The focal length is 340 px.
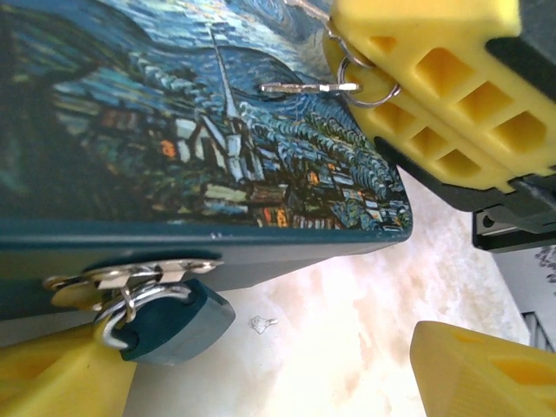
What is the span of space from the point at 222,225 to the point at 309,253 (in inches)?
1.12

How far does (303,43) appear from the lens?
9.7cm

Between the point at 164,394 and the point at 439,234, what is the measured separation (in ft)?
1.038

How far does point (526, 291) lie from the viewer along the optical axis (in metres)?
0.512

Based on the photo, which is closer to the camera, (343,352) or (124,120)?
(124,120)

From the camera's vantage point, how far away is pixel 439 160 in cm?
9.9

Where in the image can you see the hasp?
(130, 280)

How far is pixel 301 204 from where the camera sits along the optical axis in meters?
0.071

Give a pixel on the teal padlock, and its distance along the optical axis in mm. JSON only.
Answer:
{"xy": [169, 323], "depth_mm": 75}

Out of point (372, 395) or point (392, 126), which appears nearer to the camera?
point (392, 126)

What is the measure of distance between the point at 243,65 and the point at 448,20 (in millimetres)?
42

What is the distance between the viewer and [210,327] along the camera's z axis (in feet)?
0.272

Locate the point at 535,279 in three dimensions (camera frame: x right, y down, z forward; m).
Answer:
(0.392, 0.101, 0.503)

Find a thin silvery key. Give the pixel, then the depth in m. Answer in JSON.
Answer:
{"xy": [300, 87], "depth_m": 0.083}

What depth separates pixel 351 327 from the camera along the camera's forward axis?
0.190 m

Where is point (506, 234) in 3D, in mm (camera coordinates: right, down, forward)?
(87, 9, 126)

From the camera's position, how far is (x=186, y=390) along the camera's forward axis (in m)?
0.115

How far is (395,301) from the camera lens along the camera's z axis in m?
0.235

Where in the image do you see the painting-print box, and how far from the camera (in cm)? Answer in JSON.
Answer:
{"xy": [200, 130], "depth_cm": 5.9}

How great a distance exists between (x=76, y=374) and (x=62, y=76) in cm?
5.5

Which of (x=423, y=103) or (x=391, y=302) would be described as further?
(x=391, y=302)
